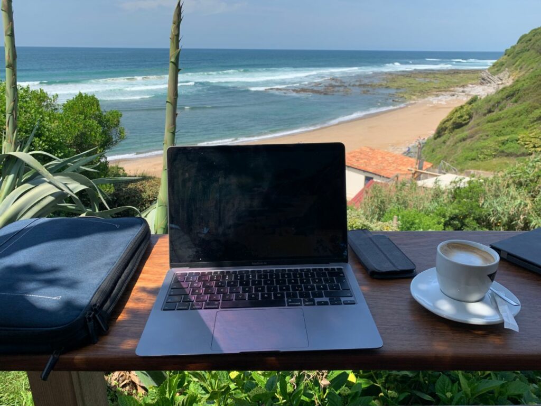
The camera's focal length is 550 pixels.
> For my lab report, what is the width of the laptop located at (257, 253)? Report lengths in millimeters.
285
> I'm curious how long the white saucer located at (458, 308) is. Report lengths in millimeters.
151
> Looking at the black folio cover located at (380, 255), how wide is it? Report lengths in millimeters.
68
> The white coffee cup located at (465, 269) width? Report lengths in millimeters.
91
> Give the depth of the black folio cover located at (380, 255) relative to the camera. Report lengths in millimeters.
904
